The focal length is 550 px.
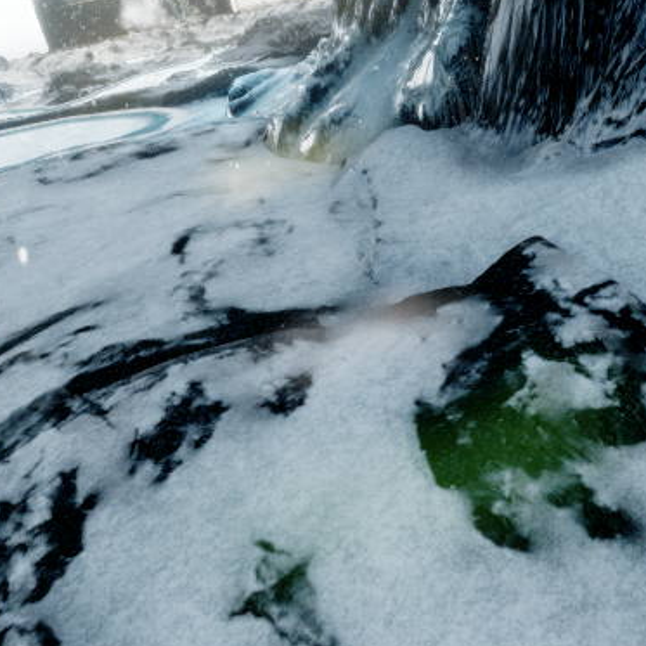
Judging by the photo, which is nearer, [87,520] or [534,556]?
[534,556]

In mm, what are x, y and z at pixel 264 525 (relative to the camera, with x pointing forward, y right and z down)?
(3487, -353, 1166)

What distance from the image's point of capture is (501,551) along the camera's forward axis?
125 inches

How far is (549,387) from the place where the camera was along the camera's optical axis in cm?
372

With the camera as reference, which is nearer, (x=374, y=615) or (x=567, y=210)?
(x=374, y=615)

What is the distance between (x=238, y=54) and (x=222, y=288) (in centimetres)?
2200

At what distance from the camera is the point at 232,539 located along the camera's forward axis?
3437mm

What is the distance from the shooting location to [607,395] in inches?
141

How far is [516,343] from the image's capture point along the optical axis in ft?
13.4

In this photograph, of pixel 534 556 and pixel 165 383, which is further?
pixel 165 383

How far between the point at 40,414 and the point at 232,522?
2.03 metres

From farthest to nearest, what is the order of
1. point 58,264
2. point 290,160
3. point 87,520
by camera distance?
point 290,160 > point 58,264 > point 87,520

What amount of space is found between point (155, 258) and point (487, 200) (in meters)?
4.33

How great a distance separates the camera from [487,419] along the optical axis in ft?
12.1

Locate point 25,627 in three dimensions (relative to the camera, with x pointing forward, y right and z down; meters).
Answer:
(3.17, -1.58, 1.57)

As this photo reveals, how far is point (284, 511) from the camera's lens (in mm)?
3545

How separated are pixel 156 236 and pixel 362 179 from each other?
3.19 meters

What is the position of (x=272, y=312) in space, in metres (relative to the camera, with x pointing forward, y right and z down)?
(5.57, -0.51, -0.13)

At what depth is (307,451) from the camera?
3.89 meters

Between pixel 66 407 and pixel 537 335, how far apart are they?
3637 millimetres

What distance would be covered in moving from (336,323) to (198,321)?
1.43m

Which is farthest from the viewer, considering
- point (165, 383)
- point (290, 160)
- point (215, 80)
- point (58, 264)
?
point (215, 80)

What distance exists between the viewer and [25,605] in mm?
3253
